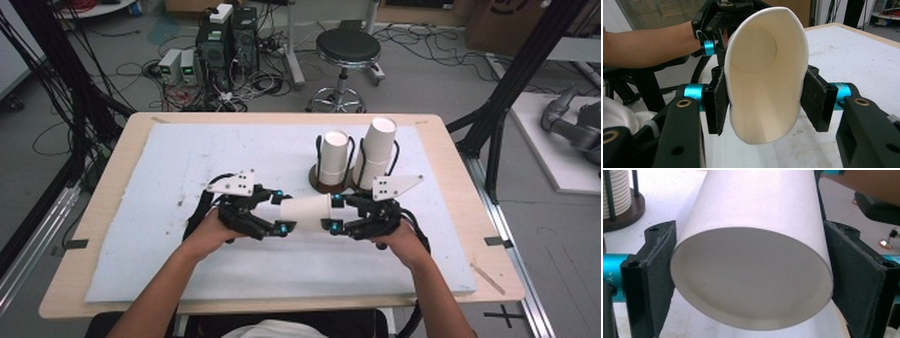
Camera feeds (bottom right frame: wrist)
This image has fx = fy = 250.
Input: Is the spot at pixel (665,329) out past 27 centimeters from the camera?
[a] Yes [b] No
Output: [b]
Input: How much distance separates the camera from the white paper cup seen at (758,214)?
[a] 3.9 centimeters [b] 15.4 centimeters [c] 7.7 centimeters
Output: [c]
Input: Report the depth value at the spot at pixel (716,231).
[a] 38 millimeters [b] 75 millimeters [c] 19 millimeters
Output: [b]
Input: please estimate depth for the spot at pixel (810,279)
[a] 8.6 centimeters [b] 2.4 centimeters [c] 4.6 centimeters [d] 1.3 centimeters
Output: [a]
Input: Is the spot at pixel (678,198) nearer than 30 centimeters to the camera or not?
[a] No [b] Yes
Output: [a]
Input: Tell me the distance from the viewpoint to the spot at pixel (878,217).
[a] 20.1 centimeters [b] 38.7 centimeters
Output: [b]
